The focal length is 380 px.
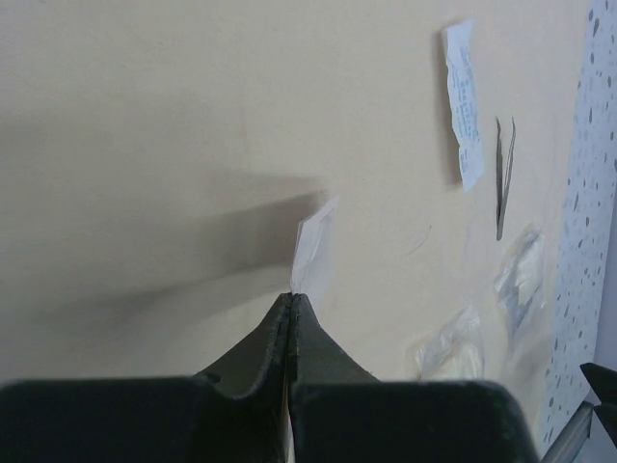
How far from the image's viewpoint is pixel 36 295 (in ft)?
0.424

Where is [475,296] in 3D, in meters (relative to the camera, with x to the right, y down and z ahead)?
(0.149, 0.057, 0.347)

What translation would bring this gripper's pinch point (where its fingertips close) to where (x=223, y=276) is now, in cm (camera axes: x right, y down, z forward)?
(-3.4, -0.5, 2.7)

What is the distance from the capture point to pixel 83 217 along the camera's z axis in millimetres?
135

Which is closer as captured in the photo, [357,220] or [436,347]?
[357,220]

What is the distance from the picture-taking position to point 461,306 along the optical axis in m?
0.330

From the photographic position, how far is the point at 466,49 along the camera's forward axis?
0.272 metres

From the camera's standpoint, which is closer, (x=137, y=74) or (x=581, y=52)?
(x=137, y=74)

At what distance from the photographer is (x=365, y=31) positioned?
0.212 m

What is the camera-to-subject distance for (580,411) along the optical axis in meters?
0.719

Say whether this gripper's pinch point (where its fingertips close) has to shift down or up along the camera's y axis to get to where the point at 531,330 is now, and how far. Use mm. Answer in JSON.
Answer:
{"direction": "down", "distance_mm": 94}

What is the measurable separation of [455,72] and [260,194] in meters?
0.173

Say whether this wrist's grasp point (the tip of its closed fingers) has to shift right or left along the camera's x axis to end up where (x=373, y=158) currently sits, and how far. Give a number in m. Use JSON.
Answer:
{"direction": "right", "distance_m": 0.044}

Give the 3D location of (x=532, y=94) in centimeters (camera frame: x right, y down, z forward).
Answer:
(21.6, -13.9, 36.8)

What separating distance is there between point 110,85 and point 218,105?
0.042 m

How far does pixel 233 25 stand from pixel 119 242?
0.103m

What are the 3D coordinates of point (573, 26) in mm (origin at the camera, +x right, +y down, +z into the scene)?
(287, -231, 412)

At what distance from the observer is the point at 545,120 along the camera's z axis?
40.0 centimetres

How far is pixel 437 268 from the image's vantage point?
296 millimetres

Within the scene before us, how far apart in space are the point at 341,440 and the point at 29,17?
153 millimetres

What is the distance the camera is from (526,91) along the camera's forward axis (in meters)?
0.359

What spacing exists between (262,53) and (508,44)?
0.845 feet

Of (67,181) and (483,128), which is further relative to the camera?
(483,128)

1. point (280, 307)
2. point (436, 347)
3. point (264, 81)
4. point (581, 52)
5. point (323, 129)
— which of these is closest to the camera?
point (280, 307)

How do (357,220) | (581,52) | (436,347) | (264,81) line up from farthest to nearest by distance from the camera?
(581,52)
(436,347)
(357,220)
(264,81)

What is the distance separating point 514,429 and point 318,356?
0.183 feet

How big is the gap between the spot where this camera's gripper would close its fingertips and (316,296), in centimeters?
6.8
